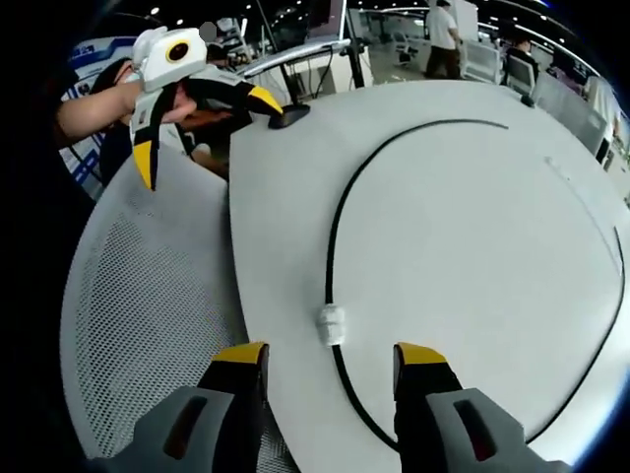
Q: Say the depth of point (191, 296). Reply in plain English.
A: Depth: 18.9 centimeters.
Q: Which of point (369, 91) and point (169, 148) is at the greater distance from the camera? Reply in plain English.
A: I think point (369, 91).
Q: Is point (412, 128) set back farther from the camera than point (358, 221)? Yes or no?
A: Yes.
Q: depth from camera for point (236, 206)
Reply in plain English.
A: 27.0 centimeters, roughly.
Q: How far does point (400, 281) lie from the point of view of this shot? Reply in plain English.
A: Maybe 17.0 centimeters.
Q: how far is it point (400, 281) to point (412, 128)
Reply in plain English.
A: It comes to 26.7 centimeters.
